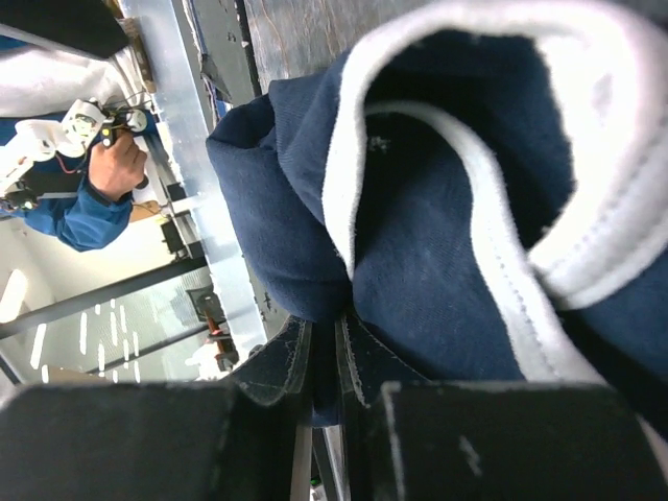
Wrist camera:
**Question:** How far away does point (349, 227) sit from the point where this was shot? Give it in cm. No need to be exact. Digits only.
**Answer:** 9

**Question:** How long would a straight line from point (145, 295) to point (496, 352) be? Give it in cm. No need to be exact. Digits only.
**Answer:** 414

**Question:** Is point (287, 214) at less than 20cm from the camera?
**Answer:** yes

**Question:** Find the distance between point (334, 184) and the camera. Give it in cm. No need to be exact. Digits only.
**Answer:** 8

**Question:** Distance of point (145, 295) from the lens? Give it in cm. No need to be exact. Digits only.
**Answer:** 379

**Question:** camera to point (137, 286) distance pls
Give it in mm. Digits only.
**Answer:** 3778

